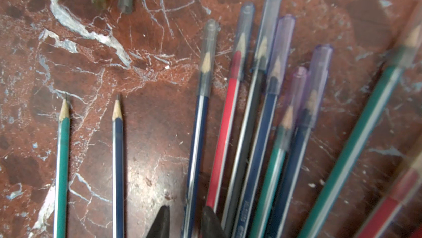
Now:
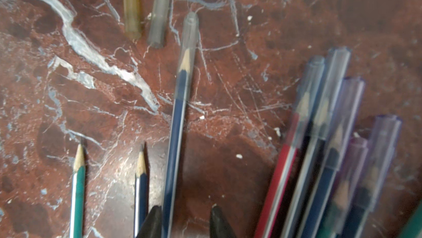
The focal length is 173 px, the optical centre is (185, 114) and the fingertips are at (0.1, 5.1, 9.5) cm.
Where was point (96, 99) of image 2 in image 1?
[78, 61]
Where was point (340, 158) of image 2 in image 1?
[279, 84]
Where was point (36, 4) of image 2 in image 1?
out of view
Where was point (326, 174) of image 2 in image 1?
[269, 100]
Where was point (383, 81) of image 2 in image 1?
[318, 20]
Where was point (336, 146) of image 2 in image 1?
[276, 75]
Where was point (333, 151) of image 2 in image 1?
[273, 79]
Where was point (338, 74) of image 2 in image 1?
[272, 15]
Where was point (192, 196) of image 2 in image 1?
[162, 136]
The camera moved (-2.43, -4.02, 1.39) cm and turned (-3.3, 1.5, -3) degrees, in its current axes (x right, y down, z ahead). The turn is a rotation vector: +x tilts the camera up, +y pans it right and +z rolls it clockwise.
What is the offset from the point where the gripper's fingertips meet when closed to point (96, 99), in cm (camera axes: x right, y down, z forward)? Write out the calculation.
Same point in image 1: (78, 61)
Lens distortion: small
Without the rotation = (78, 61) rotated by (3.3, -1.5, 3) degrees = (73, 43)
Disparity in y = 43 - 99 = -56 px
Pixels from centre = 43 - 114 = -71 px
Depth = (focal length * move down - pixels from centre * move ahead) / disparity = (173 * (-4.02) - (-71) * 1.39) / (-56) = (-695.46 - (-98.69)) / (-56) = -596.77 / (-56) = 10.7 cm
Right of the camera = (x - centre x) * depth / focal length = (96 - 185) * 10.7 / 173 = -5.5 cm
Down from the camera = (y - centre y) * depth / focal length = (99 - 114) * 10.7 / 173 = -0.9 cm
Offset = (right, down, depth) - fingertips = (-5.5, -0.9, 10.7) - (0.1, 5.1, 9.5) = (-5.6, -6.0, 1.2) cm
Is that point where the fingertips would close? no
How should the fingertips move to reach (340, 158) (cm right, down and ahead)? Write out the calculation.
Same point in image 1: (279, 84)
Lens distortion: small
Without the rotation = (279, 84) rotated by (3.3, -1.5, 3) degrees = (276, 79)
Disparity in y = 79 - 158 = -79 px
Pixels from centre = 79 - 114 = -35 px
Depth = (focal length * move down - pixels from centre * move ahead) / disparity = (173 * (-4.02) - (-35) * 1.39) / (-79) = (-695.46 - (-48.65)) / (-79) = -646.81 / (-79) = 8.2 cm
Right of the camera ~ 7.4 cm
Down from the camera ~ 1.9 cm
Offset = (right, down, depth) - fingertips = (7.4, 1.9, 8.2) - (0.1, 5.1, 9.5) = (7.3, -3.2, -1.3) cm
Is that point where the fingertips would close? no
